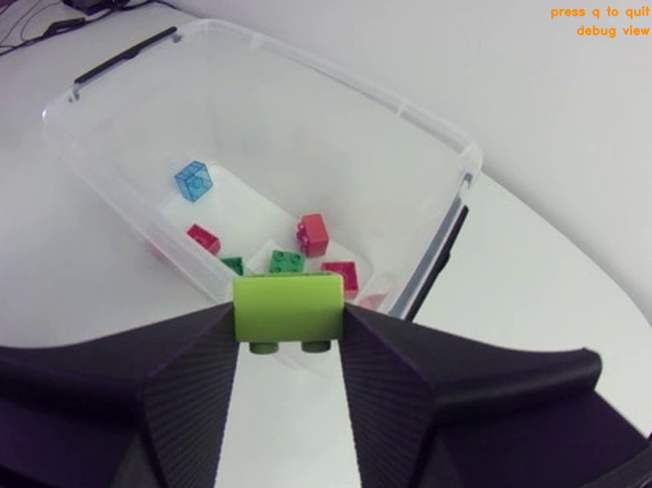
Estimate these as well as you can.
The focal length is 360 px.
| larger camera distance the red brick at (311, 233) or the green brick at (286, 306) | the red brick |
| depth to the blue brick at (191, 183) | 14.3 inches |
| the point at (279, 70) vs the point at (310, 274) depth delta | 6.8 inches |
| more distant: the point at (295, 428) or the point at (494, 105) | the point at (494, 105) |
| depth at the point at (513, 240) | 16.7 inches |
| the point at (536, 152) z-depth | 16.5 inches |
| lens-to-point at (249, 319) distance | 3.9 inches |
